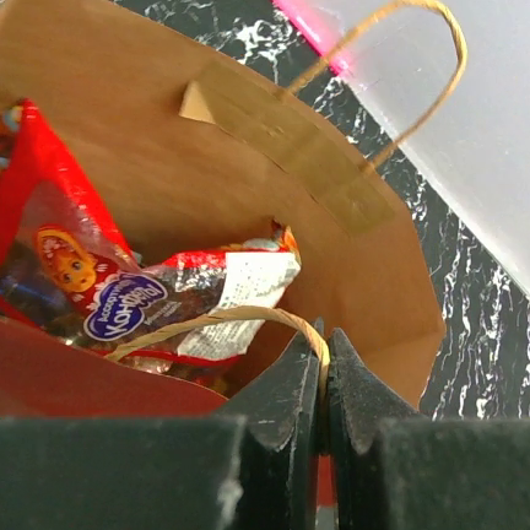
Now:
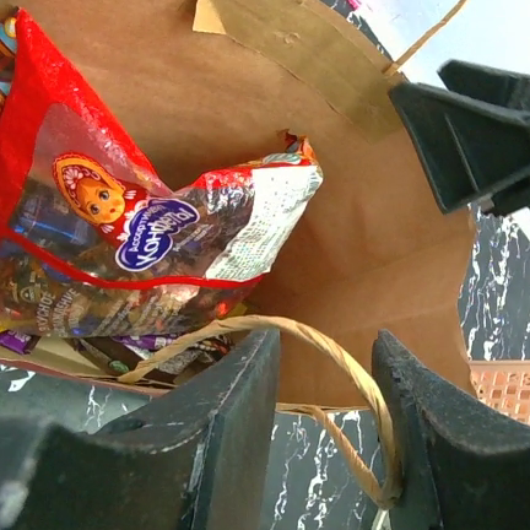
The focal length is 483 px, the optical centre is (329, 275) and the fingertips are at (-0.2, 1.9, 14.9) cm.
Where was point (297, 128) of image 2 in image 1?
[281, 215]
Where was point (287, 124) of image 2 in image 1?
[273, 211]
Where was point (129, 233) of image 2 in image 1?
[99, 304]
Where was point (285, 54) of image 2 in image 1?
[269, 146]
